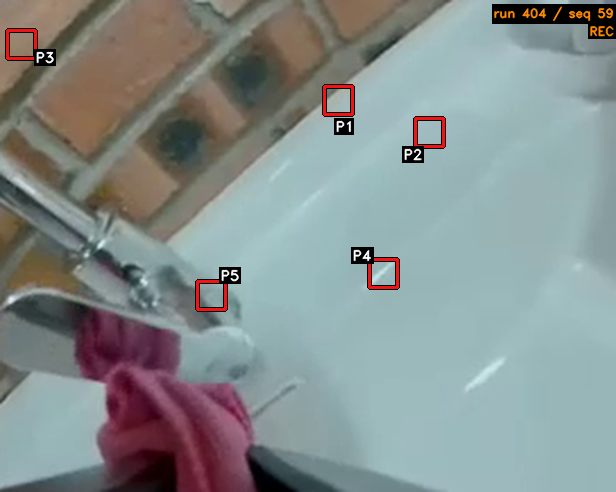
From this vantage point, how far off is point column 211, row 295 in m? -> 0.193 meters
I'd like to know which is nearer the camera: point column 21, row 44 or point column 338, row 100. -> Point column 21, row 44
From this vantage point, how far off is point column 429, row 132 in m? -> 0.248 meters
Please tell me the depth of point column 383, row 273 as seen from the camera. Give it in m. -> 0.213 meters
